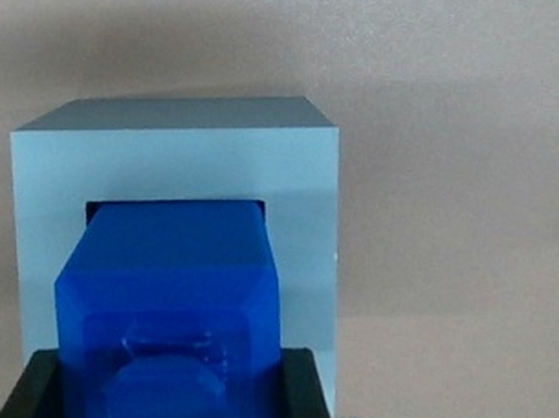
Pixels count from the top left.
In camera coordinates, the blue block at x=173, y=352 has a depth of 13.8 cm.
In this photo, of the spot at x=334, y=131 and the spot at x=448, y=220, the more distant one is the spot at x=448, y=220.
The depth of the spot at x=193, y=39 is 26.1 cm.
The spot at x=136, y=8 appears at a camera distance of 25.7 cm.
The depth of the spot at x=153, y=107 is 24.0 cm.
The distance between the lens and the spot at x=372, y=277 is 29.2 cm.
